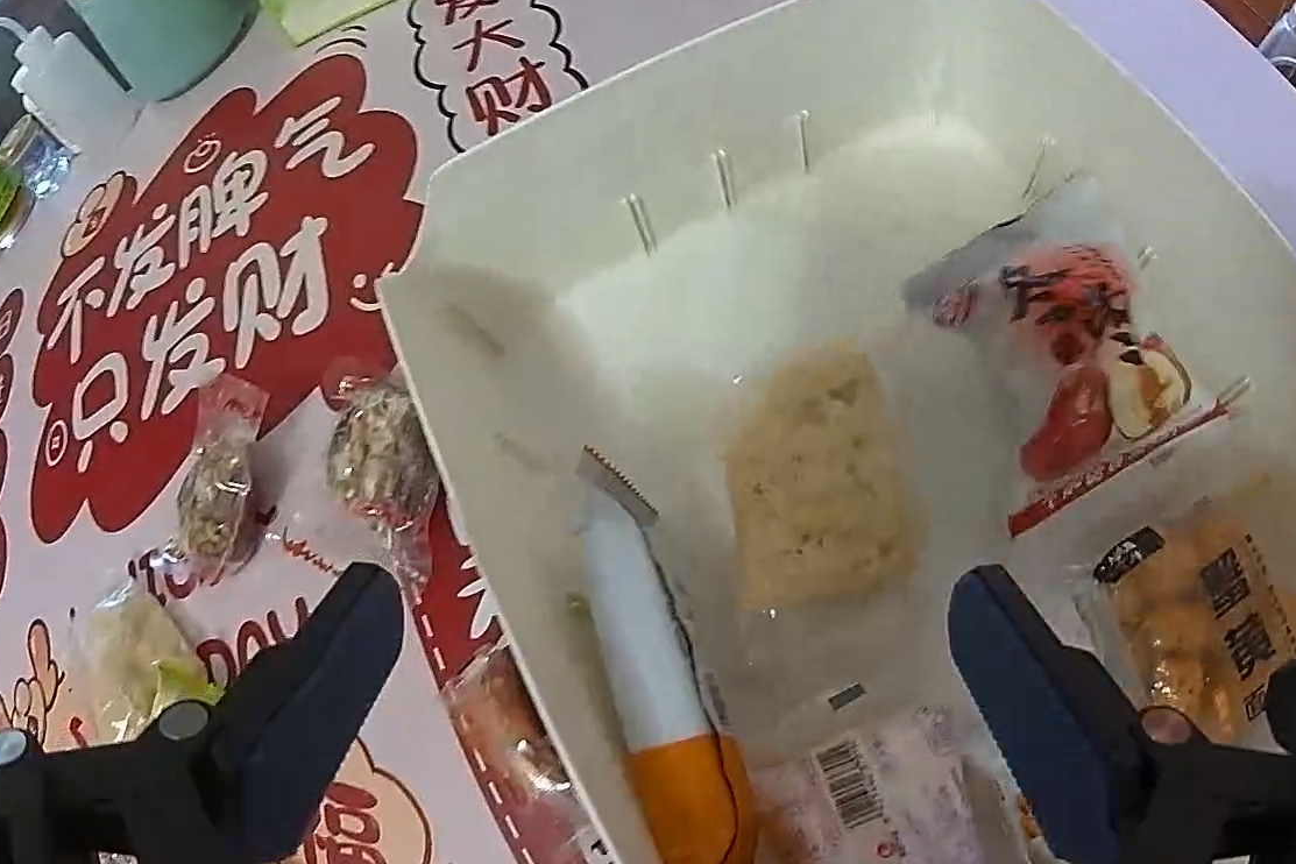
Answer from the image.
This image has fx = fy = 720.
Between the claim that the mint canister is further left than the pale rice cake and the claim that the pale rice cake is further left than the mint canister, which is mistaken, the second claim or the first claim? Answer: the second claim
To put the mint canister at the image centre by sliding the object itself, should it move right or left? Answer: right
Is there more horizontal room between the red-and-white pack near column 1092, row 358 and the right edge of the photo than between it and the left edge? Answer: no
Suppose the red-and-white pack near column 1092, row 358 gets bumped rightward in the photo. Does that move it toward the centre? Answer: no
Pushing the pale rice cake away from the green-white pack near column 132, row 660: left or right, camera view? Answer: right
If the camera panned left, would the green-white pack near column 132, row 660's distance from the centre of the view grow? Answer: no
